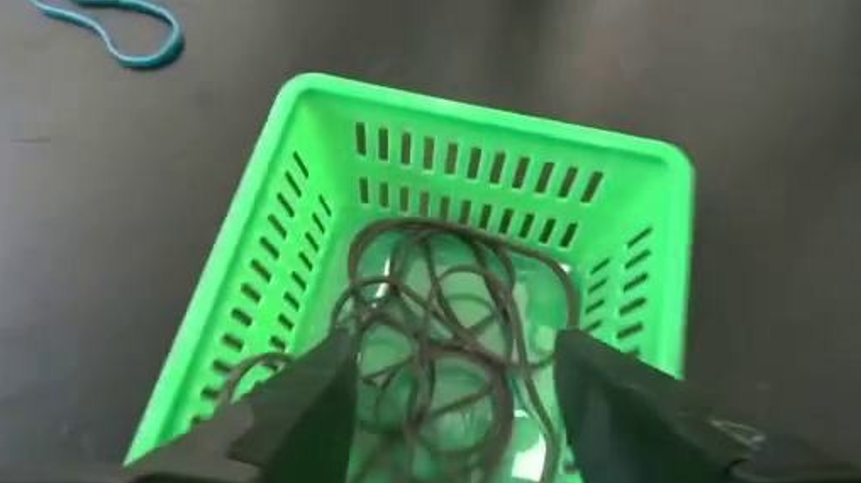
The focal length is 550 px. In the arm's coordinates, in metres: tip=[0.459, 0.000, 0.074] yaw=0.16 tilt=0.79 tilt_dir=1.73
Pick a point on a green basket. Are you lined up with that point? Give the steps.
Green basket: at (372, 155)
Where the gripper would land if it went straight down: (443, 408)
Offset right in the picture ≈ -0.021 m
Offset up in the picture ≈ 0.071 m
Picture right, in the arm's axes = (cos(yaw), sin(yaw)) = (cos(0.16), sin(0.16)) = (0.987, 0.159)
Picture up, in the arm's axes = (-sin(yaw), cos(yaw)) = (-0.159, 0.987)
Move = offset right × picture right + offset up × picture up = -0.021 × (0.987, 0.159) + 0.071 × (-0.159, 0.987) = (-0.032, 0.067) m
Target = tip + move = (0.459, 0.000) + (-0.032, 0.067) = (0.427, 0.067) m
Length of the move = √((-0.032)² + 0.067²) = 0.074 m
Lined up (within 0.02 m)? 0.074 ≥ 0.02, so no
